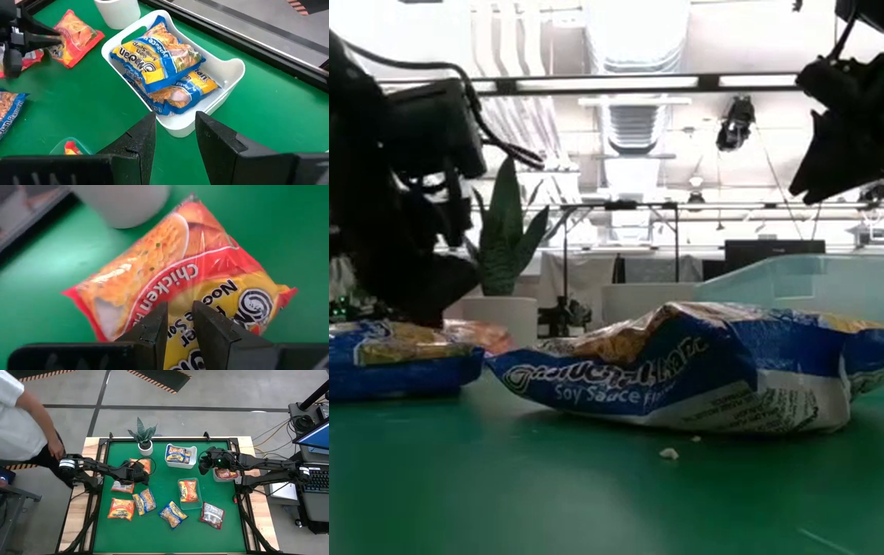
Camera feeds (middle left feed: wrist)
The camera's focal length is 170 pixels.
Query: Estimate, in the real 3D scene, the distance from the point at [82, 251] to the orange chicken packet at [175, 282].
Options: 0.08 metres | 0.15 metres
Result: 0.15 metres
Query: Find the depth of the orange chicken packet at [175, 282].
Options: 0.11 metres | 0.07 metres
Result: 0.11 metres
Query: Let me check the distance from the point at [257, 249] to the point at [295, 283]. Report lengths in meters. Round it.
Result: 0.04 metres
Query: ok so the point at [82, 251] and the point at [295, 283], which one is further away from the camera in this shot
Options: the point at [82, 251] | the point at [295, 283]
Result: the point at [82, 251]
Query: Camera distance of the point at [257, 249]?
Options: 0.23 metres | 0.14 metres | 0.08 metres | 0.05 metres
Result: 0.14 metres
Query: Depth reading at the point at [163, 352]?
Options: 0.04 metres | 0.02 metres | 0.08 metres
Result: 0.08 metres
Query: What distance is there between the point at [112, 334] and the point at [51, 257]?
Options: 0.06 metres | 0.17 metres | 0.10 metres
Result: 0.17 metres
